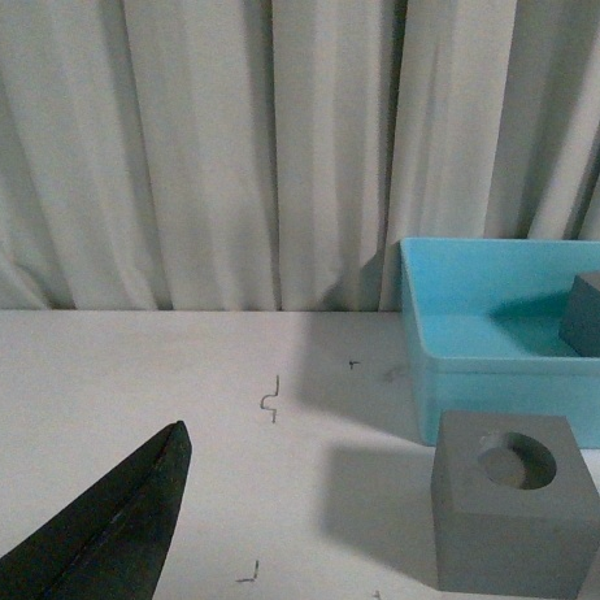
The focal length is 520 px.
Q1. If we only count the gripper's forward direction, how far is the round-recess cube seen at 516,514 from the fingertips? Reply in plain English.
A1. Looks like 12.4 cm.

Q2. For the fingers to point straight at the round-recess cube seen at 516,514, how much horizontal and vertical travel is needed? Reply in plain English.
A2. Move 9.1 cm to the right and 17.7 cm down to align with the round-recess cube seen at 516,514.

